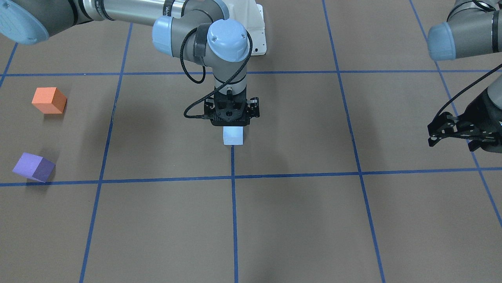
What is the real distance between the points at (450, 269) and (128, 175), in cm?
96.3
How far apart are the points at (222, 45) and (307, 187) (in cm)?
51.7
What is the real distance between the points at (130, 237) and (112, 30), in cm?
79.1
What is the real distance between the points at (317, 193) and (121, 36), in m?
0.927
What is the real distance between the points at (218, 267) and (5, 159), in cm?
71.9
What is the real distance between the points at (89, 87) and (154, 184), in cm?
43.6
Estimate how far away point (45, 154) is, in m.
0.838
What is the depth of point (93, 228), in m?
0.754
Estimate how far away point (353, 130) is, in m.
0.922
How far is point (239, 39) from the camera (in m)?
0.499
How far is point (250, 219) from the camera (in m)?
0.784
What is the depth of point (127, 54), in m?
1.007
